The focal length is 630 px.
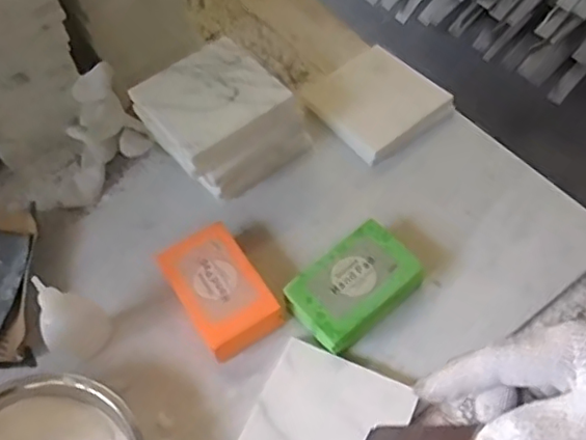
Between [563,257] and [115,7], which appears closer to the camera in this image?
[563,257]

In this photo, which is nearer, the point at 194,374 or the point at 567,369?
the point at 567,369

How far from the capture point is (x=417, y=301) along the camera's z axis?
19.17 inches

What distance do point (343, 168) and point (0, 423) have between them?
336mm

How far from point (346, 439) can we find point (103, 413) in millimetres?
165

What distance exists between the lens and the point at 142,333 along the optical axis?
0.493 meters

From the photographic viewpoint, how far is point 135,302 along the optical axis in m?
0.512

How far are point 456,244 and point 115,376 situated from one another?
0.936ft

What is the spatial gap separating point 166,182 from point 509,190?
11.78 inches

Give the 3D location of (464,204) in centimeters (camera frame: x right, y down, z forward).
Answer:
(14.4, -1.3, 52.7)

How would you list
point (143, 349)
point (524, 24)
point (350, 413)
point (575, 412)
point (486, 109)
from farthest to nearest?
point (486, 109), point (524, 24), point (143, 349), point (350, 413), point (575, 412)

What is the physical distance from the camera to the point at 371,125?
1.897ft

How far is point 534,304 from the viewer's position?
18.86 inches

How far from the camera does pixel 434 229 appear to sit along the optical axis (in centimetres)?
51.4

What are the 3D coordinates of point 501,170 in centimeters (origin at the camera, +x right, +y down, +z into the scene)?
(18.2, -4.3, 54.7)

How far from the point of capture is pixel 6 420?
0.430 meters

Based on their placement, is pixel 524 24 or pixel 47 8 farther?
pixel 524 24

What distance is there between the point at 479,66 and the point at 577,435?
1.608 meters

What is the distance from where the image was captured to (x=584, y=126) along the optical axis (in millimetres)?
1862

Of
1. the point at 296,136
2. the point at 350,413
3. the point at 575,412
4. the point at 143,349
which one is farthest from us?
the point at 296,136

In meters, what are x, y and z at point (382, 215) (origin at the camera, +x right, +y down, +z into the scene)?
(0.075, -0.004, 0.526)

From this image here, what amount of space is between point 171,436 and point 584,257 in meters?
0.343

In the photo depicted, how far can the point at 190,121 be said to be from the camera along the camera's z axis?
50.3 cm
